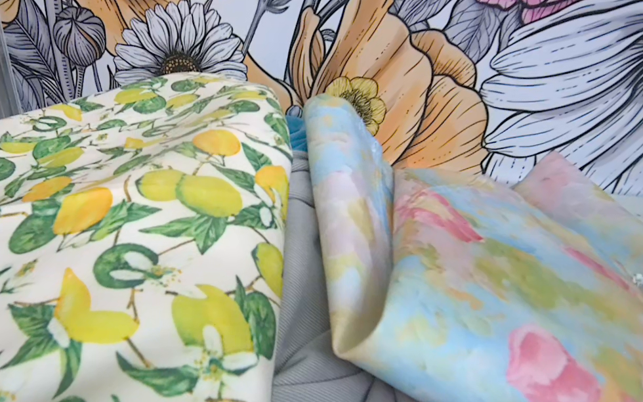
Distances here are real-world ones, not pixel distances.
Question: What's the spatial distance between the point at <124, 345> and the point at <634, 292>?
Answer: 236 millimetres.

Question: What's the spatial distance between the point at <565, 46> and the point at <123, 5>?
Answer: 378 millimetres.

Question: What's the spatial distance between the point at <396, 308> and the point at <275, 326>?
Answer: 37 millimetres.

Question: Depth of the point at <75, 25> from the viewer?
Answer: 389 millimetres.

